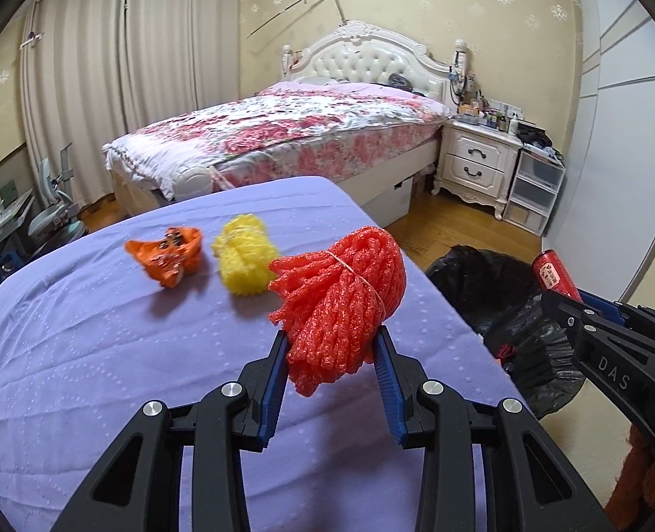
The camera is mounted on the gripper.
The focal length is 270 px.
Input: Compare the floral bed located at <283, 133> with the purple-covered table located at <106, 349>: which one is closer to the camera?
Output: purple-covered table
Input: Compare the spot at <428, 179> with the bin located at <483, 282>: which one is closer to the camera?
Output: bin located at <483, 282>
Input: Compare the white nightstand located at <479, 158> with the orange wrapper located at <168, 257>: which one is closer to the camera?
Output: orange wrapper
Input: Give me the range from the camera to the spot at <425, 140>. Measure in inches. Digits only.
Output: 55.1
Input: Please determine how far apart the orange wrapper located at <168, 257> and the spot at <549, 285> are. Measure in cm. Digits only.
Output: 30.0
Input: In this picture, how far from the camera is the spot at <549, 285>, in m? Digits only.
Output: 0.138
